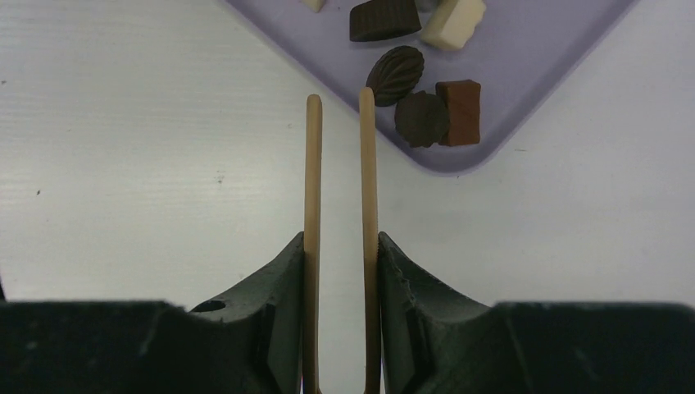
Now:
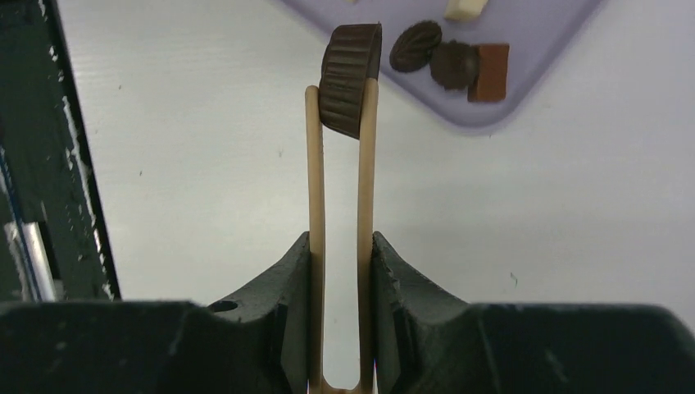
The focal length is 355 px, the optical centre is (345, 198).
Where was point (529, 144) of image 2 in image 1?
[498, 190]
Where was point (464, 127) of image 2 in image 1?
[432, 169]
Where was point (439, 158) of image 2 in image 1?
[404, 199]
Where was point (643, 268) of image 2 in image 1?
hidden
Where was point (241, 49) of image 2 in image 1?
[178, 59]
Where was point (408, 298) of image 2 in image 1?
on the gripper
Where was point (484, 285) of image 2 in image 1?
hidden
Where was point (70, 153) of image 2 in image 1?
out of view
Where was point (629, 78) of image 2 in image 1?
[601, 129]
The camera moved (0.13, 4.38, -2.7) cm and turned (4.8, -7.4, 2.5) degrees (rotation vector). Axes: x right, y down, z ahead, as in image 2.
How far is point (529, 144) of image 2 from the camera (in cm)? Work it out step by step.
Same point in image 1: (498, 190)
Lens distortion: small
With the camera's turn undone = (498, 190) rotated by (-4.8, 7.4, -2.5) degrees = (556, 212)
Disparity in y = 212 − 144 = 68 px
Pixels from centre = 212 − 198 = 14 px
Depth = (focal length × move down − pixels from centre × move ahead) / disparity = (355 × 4.38 − 14 × (-2.7)) / 68 = (1554.9 − (-37.8)) / 68 = 1592.7 / 68 = 23.4 cm
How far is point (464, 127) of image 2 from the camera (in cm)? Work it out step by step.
Same point in image 1: (432, 169)
Lens distortion: small
With the camera's turn undone = (432, 169) rotated by (-4.8, 7.4, -2.5) degrees = (481, 193)
Disparity in y = 193 − 127 = 66 px
Pixels from centre = 193 − 198 = -5 px
Depth = (focal length × move down − pixels from centre × move ahead) / disparity = (355 × 4.38 − (-5) × (-2.7)) / 66 = (1554.9 − 13.5) / 66 = 1541.4 / 66 = 23.4 cm
